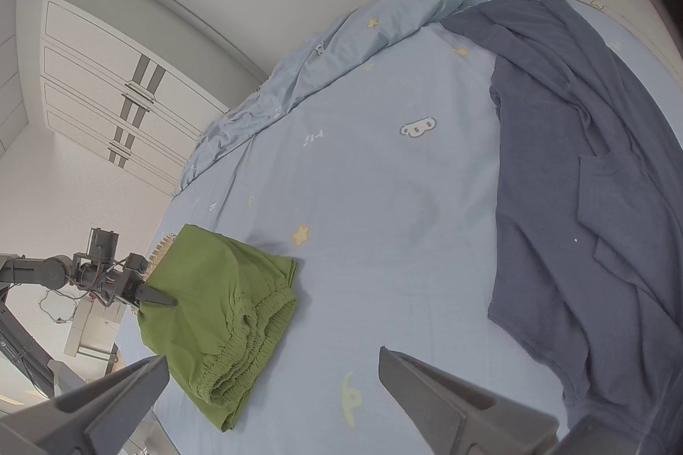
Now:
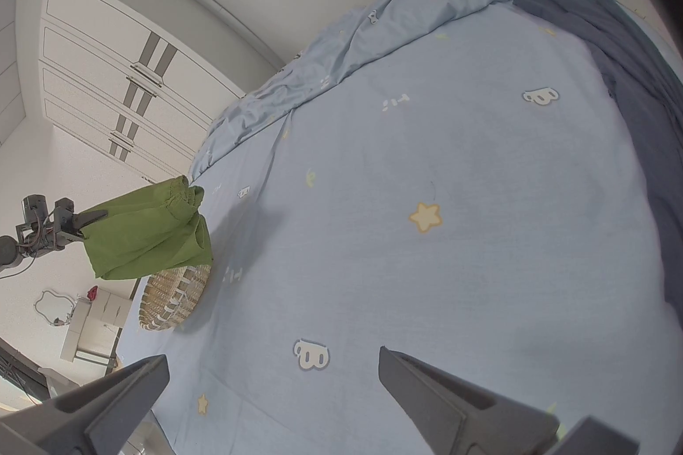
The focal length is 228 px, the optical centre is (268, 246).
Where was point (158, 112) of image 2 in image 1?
[152, 125]
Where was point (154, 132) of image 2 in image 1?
[149, 142]
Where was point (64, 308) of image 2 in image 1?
[67, 307]
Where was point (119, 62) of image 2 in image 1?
[114, 80]
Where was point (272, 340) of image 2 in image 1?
hidden
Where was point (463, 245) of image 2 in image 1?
[315, 256]
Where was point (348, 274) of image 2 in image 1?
hidden
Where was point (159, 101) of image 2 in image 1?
[152, 115]
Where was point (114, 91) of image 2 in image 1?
[111, 105]
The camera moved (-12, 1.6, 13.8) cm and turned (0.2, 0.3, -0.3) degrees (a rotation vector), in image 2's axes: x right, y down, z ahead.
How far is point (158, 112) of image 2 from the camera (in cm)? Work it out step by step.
Same point in image 1: (152, 125)
Lens distortion: too large to triangulate
Depth by eye ≈ 138.7 cm
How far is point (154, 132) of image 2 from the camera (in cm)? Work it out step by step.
Same point in image 1: (149, 142)
Lens distortion: too large to triangulate
Depth by eye ≈ 157.8 cm
